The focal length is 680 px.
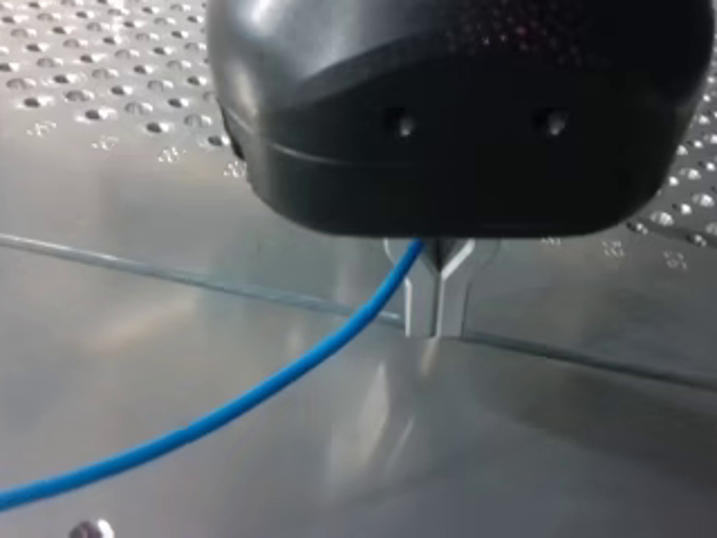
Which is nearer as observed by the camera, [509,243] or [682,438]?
[682,438]

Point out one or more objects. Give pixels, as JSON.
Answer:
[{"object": "blue cable", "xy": [238, 404]}]

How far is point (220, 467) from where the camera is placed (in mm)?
128

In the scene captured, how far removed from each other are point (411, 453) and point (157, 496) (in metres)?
0.049

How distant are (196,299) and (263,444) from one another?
4.5 cm

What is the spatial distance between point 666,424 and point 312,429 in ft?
0.269

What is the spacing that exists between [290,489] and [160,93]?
16.7 cm

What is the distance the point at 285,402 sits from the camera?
0.468ft

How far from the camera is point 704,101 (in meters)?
0.329

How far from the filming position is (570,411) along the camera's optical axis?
0.153m

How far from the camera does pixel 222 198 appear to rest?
7.85 inches

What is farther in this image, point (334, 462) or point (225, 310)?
point (225, 310)

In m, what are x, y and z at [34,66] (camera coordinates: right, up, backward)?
(-0.113, 0.071, -0.247)

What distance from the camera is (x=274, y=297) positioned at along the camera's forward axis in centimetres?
16.9

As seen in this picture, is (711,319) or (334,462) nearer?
(334,462)

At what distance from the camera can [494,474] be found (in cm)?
13.6

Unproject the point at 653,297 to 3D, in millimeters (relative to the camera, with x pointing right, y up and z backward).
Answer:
(85, -8, -194)

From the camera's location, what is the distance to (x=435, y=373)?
15.6cm
